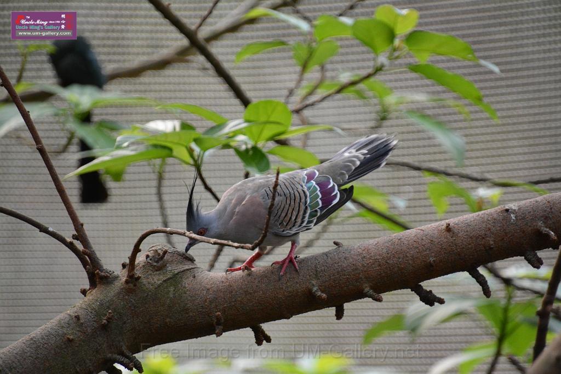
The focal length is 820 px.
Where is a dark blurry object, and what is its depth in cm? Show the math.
Position in the image: (80, 73)
Edge pixels: (73, 40), (95, 202)
Apparent size = √((95 − 73)² + (202 − 40)²) = 163 px
Physical size ≈ 28.0 cm
Distance from the camera = focal length × physical size / apparent size = 820 × 28.0 / 163 = 140.9 cm
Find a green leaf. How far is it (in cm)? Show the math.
Position in the image: (121, 159)
Edge pixels: (63, 178), (169, 149)
Apparent size = √((169 − 63)² + (178 − 149)²) = 110 px
Physical size ≈ 13.4 cm
Distance from the camera = focal length × physical size / apparent size = 820 × 13.4 / 110 = 99.9 cm
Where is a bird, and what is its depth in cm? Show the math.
Position in the image: (289, 201)
Edge pixels: (185, 248), (395, 145)
Apparent size = √((395 − 185)² + (248 − 145)²) = 234 px
Physical size ≈ 31.8 cm
Distance from the camera = focal length × physical size / apparent size = 820 × 31.8 / 234 = 111.4 cm
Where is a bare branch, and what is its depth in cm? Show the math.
Position in the image: (338, 89)
Edge pixels: (293, 111), (383, 68)
Apparent size = √((383 − 293)² + (111 − 68)²) = 100 px
Physical size ≈ 14.6 cm
Distance from the camera = focal length × physical size / apparent size = 820 × 14.6 / 100 = 119.7 cm
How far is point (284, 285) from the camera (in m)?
0.929
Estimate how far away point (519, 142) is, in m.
1.740
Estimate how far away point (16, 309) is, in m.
1.851
